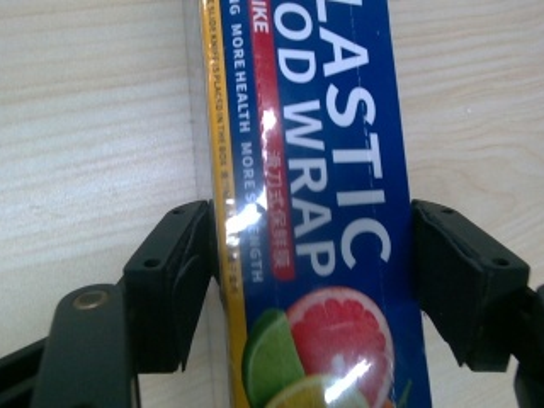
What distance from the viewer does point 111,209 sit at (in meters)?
0.126

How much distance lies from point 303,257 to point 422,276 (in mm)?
30

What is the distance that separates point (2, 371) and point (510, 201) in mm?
189

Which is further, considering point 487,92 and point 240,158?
point 487,92

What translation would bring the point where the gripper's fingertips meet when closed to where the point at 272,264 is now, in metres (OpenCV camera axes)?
(-0.010, 0.005, -0.036)

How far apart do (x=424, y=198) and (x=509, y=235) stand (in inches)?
1.85

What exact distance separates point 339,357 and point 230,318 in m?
0.024

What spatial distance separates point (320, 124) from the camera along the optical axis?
0.085m

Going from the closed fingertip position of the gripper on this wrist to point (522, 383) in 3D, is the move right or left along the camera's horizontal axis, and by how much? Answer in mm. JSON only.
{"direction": "right", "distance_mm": 35}

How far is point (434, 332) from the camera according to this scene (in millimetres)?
152

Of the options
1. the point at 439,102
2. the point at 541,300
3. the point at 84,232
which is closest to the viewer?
the point at 541,300

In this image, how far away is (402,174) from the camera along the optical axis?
89mm

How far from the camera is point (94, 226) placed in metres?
0.124

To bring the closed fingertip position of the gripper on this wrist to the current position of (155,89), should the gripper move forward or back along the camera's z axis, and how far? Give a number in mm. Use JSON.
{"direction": "forward", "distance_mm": 18}

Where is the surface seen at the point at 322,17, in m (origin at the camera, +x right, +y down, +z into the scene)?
(0.012, -0.045, 0.089)

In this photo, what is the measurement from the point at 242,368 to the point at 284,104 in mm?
57

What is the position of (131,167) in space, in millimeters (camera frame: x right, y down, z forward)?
(-49, -13, 128)

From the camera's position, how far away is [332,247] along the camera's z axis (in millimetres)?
81

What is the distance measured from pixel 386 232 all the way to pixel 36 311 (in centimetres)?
11.1

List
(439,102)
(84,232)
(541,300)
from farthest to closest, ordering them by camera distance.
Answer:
(439,102) → (84,232) → (541,300)

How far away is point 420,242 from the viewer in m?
0.087

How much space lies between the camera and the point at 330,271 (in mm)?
80

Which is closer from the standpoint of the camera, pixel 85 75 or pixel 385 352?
pixel 385 352

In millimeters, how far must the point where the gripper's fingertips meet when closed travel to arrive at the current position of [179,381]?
69

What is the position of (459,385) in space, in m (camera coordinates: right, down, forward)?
(0.079, 0.076, 0.154)

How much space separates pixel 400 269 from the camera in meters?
0.086

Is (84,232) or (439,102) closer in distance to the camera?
(84,232)
